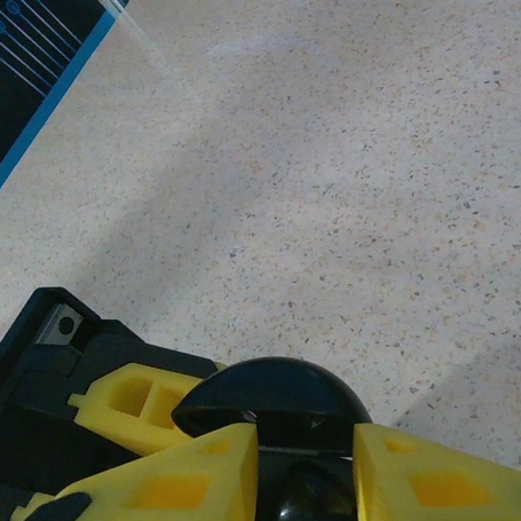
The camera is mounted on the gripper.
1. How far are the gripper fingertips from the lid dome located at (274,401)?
approximately 0.011 m
